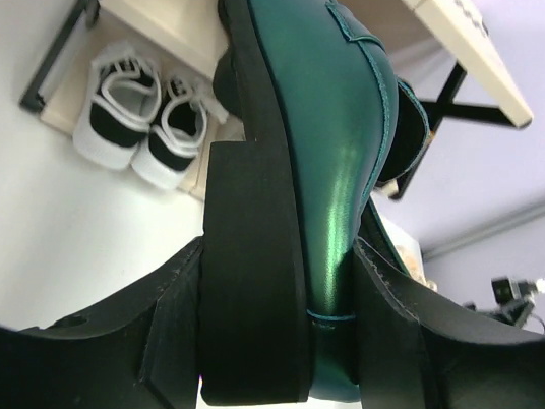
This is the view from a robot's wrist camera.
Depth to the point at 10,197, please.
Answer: 18.1 inches
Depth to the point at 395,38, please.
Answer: 26.4 inches
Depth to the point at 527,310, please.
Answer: 20.4 inches
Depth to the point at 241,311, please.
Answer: 4.6 inches
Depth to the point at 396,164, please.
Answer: 7.6 inches
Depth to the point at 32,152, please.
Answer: 19.7 inches
